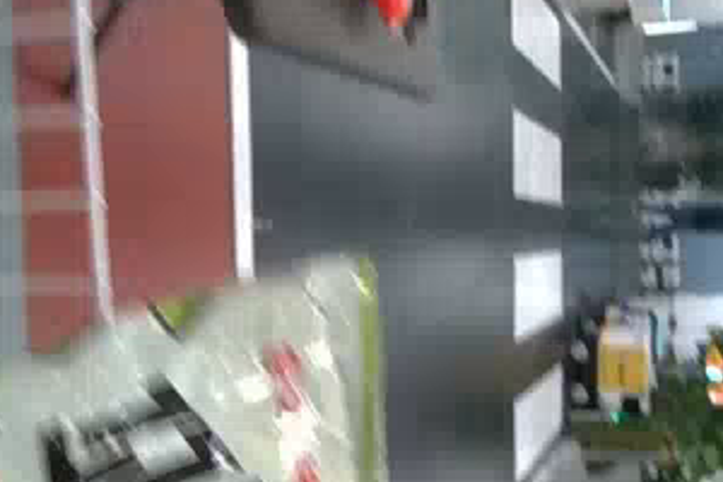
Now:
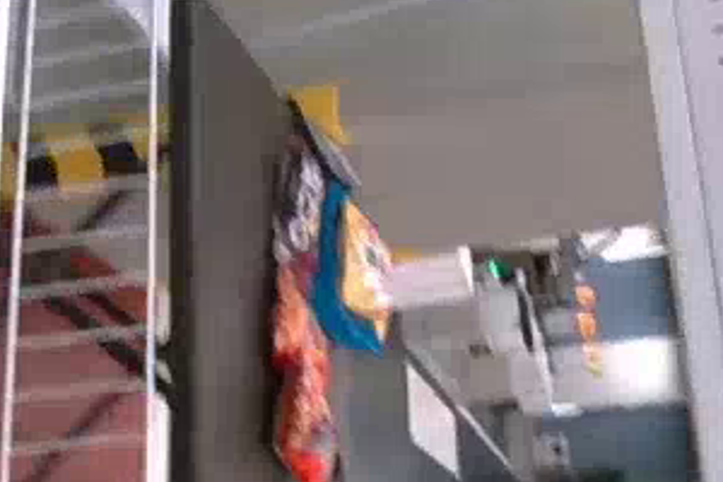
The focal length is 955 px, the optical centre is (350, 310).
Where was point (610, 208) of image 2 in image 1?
out of view
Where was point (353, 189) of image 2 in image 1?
out of view
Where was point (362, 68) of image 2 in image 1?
out of view
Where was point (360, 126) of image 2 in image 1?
out of view
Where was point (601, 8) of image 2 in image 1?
out of view
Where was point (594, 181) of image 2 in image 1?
out of view
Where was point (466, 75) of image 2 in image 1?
out of view
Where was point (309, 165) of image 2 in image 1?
out of view
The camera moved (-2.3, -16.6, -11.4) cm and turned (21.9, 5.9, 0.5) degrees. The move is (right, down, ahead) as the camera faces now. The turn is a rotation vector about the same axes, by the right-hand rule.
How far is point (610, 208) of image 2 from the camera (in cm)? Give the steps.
In image 1: out of view, so can't triangulate
Depth by eye ≈ 220.5 cm
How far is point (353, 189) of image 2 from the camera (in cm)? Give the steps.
In image 1: out of view, so can't triangulate
Depth by eye ≈ 176.5 cm
